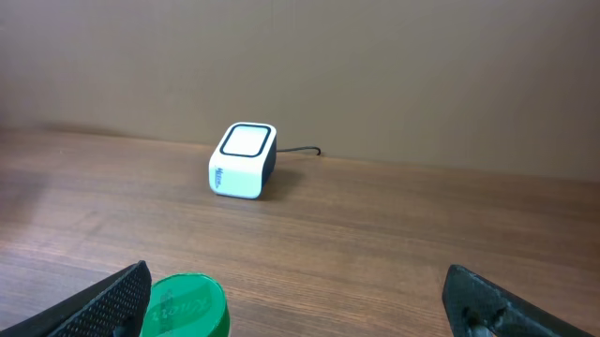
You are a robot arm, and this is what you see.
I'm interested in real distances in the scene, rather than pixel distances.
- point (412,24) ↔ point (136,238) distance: 53.4 centimetres.
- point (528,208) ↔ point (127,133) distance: 83.0 centimetres.
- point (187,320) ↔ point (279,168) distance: 39.6 centimetres.
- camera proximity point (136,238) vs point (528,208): Point (136,238).
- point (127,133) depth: 73.8 centimetres.
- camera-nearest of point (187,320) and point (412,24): Point (187,320).
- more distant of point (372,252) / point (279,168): Point (279,168).
